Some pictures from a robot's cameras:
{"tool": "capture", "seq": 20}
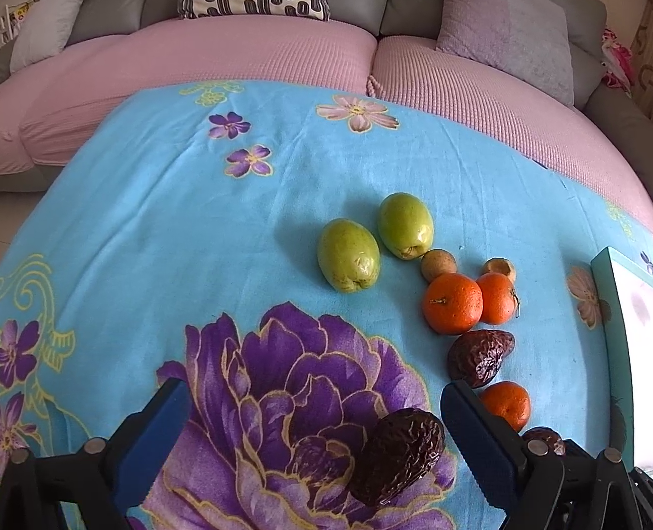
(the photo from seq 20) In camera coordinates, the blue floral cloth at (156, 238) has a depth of 19.0 centimeters.
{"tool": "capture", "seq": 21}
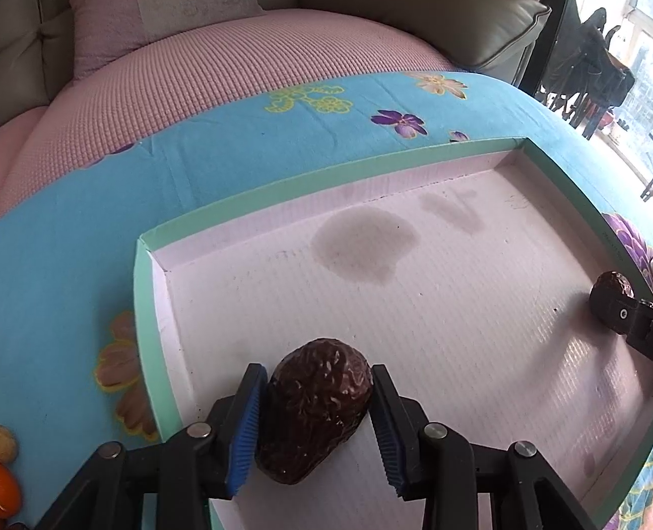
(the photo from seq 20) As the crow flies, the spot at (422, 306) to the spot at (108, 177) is 27.3 centimeters.
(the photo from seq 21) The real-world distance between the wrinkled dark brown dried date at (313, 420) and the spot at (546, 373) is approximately 13.0 centimeters.
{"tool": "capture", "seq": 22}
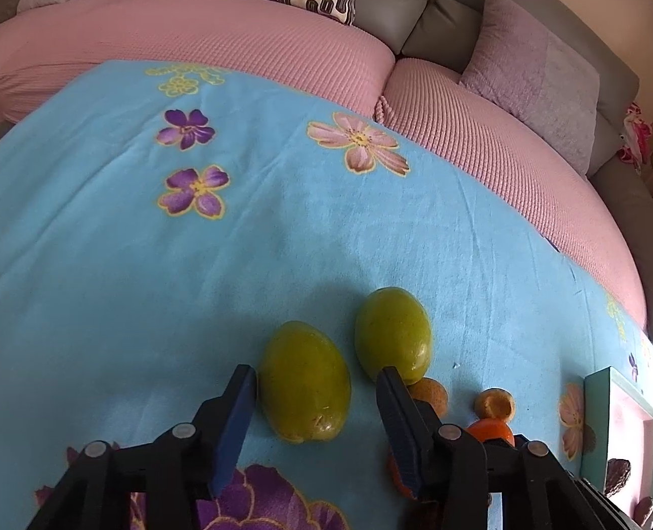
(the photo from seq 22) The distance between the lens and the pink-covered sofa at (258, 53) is 32.0 centimeters.
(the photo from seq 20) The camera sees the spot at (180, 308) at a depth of 16.6 centimeters.
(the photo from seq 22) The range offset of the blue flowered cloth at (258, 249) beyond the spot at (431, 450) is 8.8 centimeters.
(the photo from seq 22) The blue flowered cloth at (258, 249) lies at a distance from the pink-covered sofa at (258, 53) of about 31.3 centimeters.
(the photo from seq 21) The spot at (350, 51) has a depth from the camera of 35.9 centimeters.
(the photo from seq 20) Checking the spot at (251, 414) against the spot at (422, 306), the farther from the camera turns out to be the spot at (422, 306).
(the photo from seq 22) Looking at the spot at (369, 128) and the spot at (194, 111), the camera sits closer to the spot at (194, 111).
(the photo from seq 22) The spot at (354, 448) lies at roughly 12.4 centimeters from the camera.
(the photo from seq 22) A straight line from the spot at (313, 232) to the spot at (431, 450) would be 13.3 centimeters long.
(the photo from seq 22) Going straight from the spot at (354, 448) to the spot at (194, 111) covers 24.3 centimeters.
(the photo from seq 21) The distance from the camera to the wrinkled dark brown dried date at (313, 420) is 9.1 centimeters.
